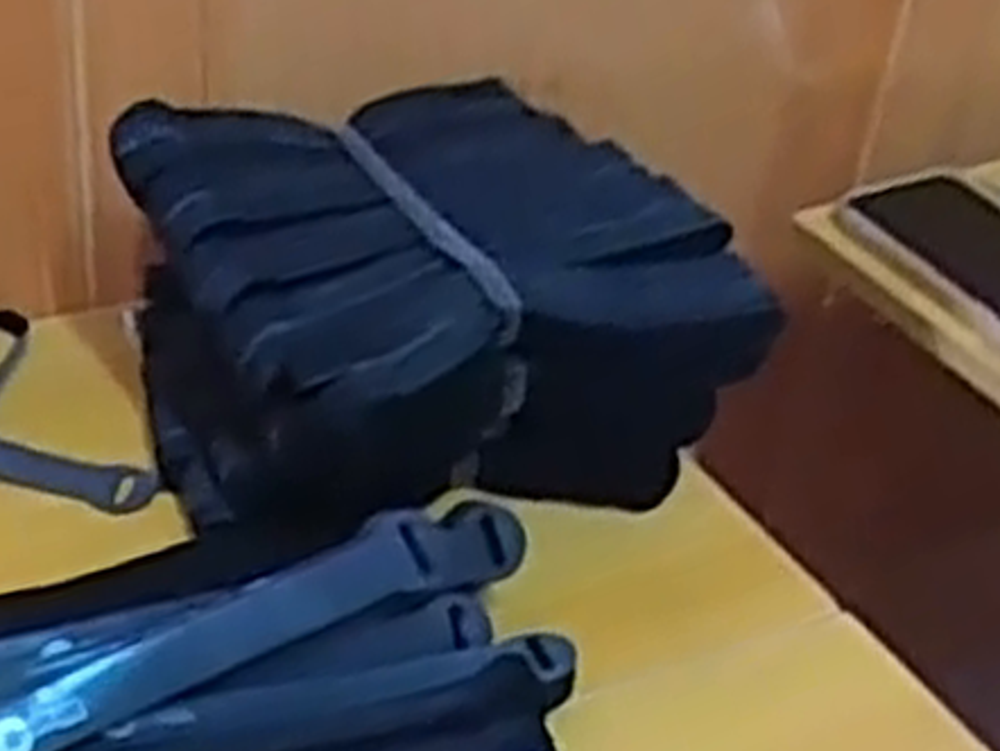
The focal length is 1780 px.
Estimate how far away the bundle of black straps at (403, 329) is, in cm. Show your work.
Edges: (141, 321), (779, 304)
Real size ≈ 25.2 cm
Size in pixels = sqrt((779 - 141)^2 + (321 - 304)^2) = 638 px
Depth = focal length * real size / size in pixels = 1780 * 25.2 / 638 = 70.3 cm
